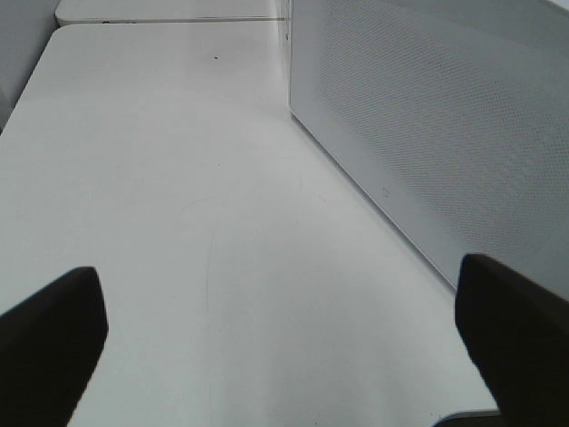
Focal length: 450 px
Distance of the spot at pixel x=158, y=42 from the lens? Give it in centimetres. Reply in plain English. The camera sees the spot at pixel x=158, y=42 at a depth of 65.0 centimetres.
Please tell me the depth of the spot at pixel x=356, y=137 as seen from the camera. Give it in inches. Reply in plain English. The spot at pixel x=356, y=137 lies at roughly 17.2 inches from the camera.
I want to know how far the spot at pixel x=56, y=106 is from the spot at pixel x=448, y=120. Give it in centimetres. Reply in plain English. distance from the spot at pixel x=56, y=106 to the spot at pixel x=448, y=120 is roughly 46.9 centimetres
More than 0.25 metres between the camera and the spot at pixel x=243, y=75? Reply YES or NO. YES
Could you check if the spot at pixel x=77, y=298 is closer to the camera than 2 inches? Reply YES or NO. NO
